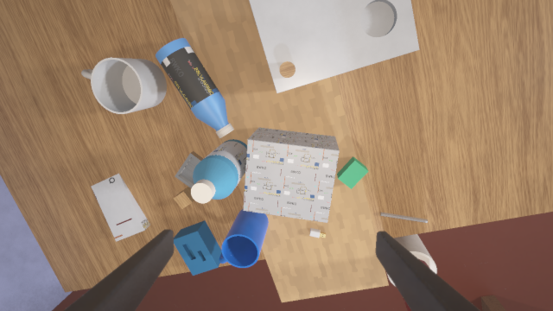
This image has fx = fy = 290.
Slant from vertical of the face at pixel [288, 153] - 90°
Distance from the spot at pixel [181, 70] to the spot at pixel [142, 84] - 0.06 meters
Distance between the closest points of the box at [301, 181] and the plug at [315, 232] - 0.07 meters
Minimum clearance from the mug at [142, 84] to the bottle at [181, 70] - 0.02 meters
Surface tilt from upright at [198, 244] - 89°
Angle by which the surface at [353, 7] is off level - 0°
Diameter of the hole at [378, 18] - 0.05 meters
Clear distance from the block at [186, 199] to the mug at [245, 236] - 0.09 meters
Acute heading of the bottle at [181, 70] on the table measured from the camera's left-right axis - 58°
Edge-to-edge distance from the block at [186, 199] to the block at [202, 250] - 0.05 meters
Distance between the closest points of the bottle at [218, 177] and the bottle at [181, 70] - 0.01 meters
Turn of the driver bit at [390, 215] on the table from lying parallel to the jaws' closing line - 6°
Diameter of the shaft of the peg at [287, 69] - 0.02 meters
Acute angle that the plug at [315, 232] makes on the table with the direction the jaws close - 9°
